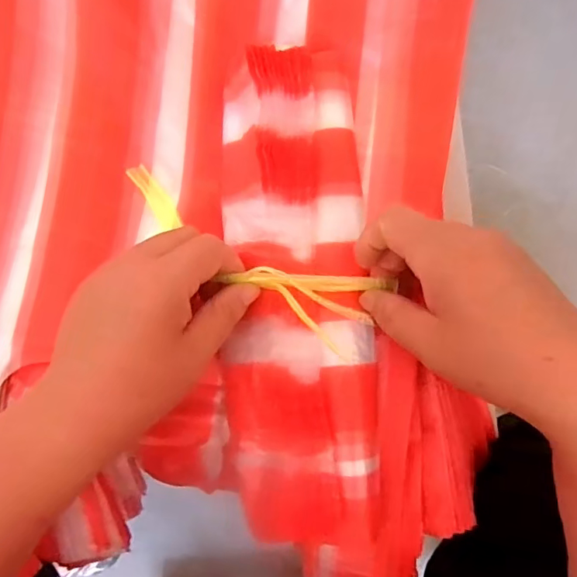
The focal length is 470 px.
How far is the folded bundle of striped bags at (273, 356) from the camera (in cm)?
29.0
